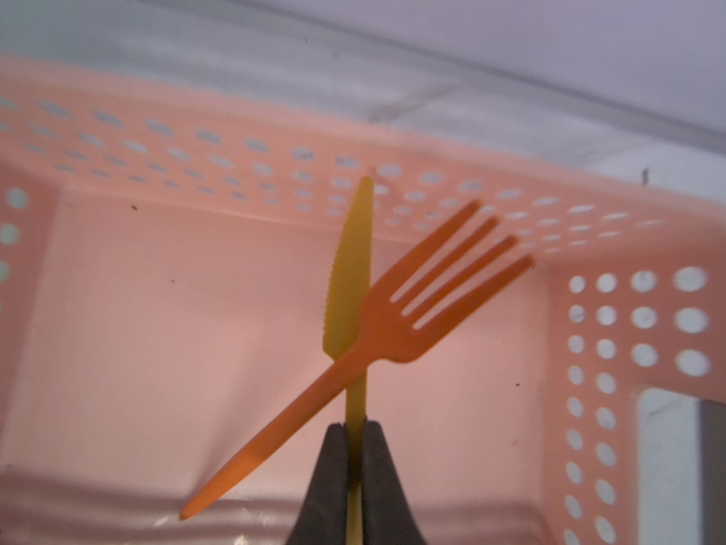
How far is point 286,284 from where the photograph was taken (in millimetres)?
152

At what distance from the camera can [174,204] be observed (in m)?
0.144

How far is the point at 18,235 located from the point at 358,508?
0.166 meters

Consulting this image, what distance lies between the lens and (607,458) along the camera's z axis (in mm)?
145

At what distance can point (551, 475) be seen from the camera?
17.0 cm

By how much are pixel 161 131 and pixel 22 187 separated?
86 millimetres

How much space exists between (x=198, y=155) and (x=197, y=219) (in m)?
0.053

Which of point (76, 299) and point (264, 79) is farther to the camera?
point (264, 79)

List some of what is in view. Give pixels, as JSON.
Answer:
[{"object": "fork", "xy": [391, 320]}, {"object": "yellowish knife", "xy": [350, 264]}]

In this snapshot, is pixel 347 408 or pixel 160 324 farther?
pixel 160 324

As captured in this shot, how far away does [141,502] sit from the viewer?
134mm

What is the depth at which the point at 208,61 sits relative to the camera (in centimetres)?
15.7

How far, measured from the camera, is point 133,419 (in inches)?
5.31

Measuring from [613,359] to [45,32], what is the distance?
1.023 feet

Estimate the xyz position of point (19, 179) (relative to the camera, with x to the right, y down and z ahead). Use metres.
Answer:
(-0.142, -0.036, 0.119)

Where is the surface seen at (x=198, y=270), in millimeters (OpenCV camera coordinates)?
(-79, -1, 144)

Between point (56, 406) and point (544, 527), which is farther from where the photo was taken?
point (544, 527)

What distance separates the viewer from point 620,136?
0.667 ft
